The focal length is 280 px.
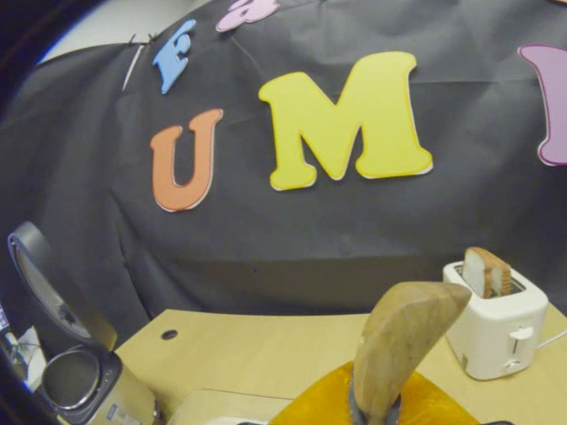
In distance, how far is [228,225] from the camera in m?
0.712

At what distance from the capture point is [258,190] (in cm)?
66.6

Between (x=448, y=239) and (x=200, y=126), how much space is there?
725 millimetres

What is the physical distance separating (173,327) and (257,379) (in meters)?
0.396

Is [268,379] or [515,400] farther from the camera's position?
[268,379]

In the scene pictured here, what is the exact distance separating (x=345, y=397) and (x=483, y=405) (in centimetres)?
34.6

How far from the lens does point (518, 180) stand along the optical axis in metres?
0.375

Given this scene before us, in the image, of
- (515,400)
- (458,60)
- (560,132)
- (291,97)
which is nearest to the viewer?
(515,400)

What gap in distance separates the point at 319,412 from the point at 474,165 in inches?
20.21

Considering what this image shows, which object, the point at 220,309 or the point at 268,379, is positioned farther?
the point at 220,309

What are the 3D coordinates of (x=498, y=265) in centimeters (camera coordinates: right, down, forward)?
(31.7, 8.0, 31.6)

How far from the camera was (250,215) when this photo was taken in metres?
0.678

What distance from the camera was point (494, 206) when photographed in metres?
0.410

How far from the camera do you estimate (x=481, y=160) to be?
0.408 meters

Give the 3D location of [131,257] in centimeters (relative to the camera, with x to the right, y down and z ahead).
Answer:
(-63.3, 15.8, 98.4)

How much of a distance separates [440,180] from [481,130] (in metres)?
0.142

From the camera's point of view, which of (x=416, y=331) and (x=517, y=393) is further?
(x=517, y=393)

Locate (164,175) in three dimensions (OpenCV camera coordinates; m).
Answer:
(-0.386, -0.146, 0.825)

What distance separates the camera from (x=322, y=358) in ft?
1.486

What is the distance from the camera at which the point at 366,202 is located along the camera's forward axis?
540mm

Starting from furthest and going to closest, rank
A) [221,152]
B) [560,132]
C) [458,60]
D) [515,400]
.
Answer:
1. [221,152]
2. [458,60]
3. [560,132]
4. [515,400]

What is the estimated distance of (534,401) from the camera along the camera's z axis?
0.561 ft

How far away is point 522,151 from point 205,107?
798 millimetres
